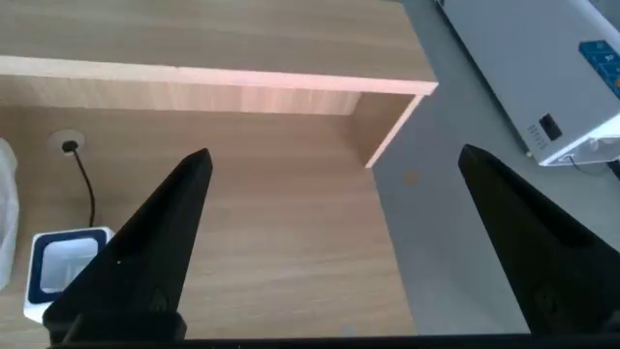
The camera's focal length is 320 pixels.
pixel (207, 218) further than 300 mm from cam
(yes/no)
Yes

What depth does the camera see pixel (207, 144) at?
610 mm

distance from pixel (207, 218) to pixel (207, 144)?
148 mm

